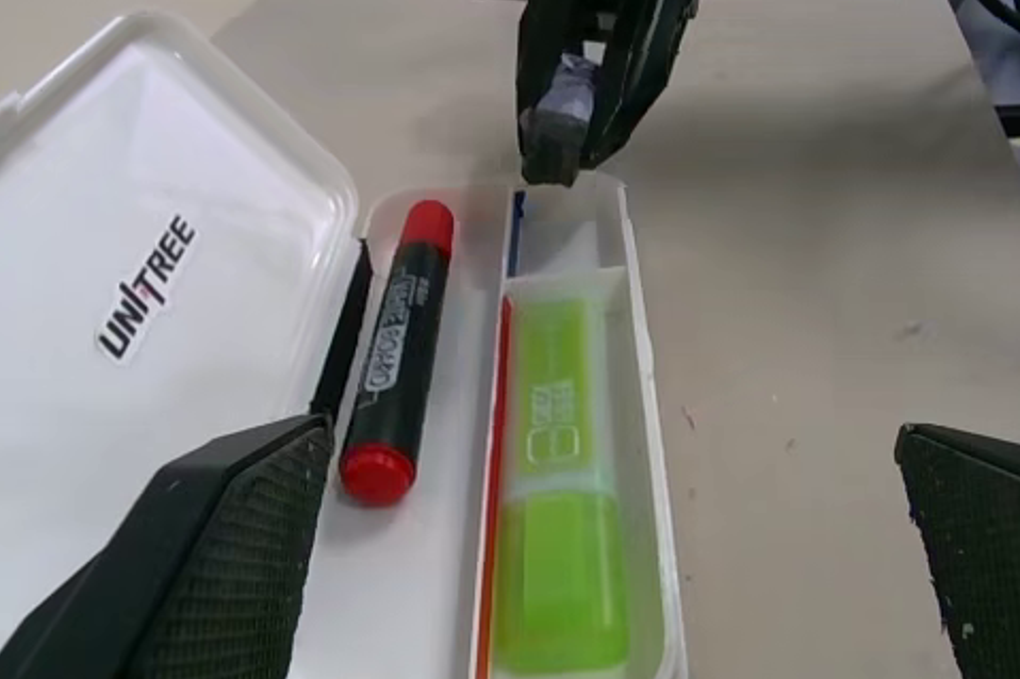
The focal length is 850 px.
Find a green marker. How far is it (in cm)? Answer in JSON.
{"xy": [558, 539], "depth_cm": 17.8}
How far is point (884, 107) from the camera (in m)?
0.330
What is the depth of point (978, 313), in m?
0.235
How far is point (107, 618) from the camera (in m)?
0.061
